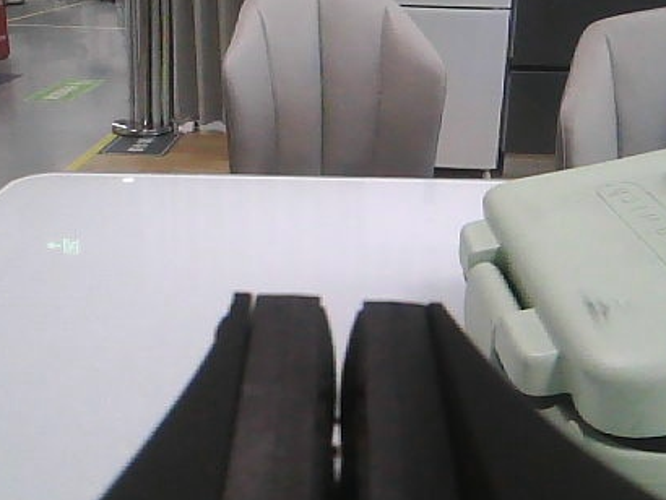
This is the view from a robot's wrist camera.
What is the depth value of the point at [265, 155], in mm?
about 1672 mm
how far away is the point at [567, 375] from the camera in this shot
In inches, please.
about 14.8 in
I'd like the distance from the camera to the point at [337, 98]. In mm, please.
about 1740 mm
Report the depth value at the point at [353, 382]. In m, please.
about 0.100 m
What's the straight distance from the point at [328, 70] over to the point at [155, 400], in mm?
about 1331 mm
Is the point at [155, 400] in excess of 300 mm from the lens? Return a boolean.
true
